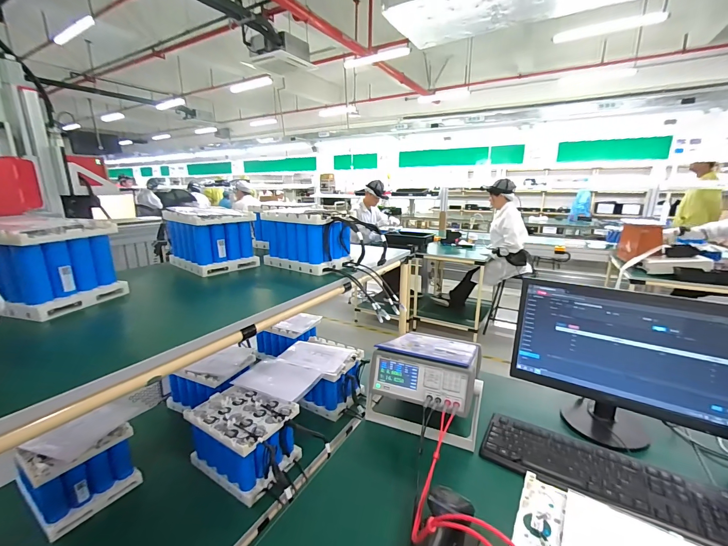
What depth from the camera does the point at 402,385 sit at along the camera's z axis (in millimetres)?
769

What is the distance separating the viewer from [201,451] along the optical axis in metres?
0.842

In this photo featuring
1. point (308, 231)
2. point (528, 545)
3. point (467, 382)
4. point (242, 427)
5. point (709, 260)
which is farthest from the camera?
point (709, 260)

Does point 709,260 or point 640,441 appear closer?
point 640,441

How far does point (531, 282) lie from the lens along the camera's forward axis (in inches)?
33.41

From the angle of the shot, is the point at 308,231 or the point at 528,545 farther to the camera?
the point at 308,231

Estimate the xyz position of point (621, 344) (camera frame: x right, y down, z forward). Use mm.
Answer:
(592, 164, 755)

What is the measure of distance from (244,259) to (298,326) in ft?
1.423

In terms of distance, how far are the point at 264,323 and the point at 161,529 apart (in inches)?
29.67

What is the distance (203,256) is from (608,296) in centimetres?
103.0

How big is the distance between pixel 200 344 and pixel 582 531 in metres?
0.596

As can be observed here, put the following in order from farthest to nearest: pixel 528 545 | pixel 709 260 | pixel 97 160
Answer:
pixel 709 260 → pixel 97 160 → pixel 528 545

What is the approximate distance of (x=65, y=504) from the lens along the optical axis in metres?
0.694

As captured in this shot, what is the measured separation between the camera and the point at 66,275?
2.099 feet

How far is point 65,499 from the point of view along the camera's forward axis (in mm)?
690

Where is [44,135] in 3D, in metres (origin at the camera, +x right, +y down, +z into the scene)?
(-1.126, -0.486, 1.157)

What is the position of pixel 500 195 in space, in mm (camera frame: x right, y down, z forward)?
(1109, -627, 2671)

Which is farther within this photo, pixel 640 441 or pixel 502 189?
pixel 502 189

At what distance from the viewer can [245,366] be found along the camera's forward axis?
1.061 m

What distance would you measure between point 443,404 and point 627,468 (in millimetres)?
380

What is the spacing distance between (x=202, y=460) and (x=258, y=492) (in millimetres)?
189

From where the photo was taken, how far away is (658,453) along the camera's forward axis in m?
0.735

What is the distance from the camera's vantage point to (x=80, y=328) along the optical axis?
62.0 cm
